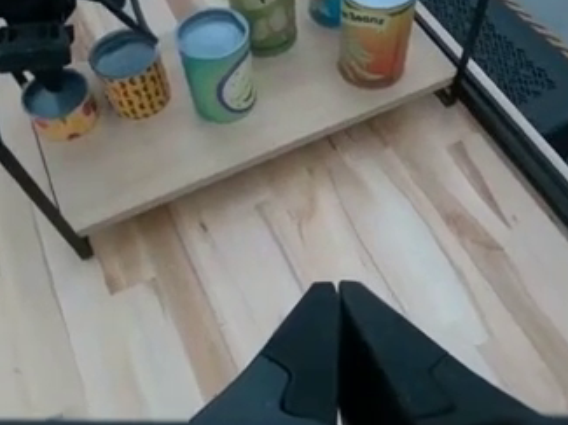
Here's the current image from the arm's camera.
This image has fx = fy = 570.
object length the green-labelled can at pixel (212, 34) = 102 mm
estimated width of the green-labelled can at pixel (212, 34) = 60 mm
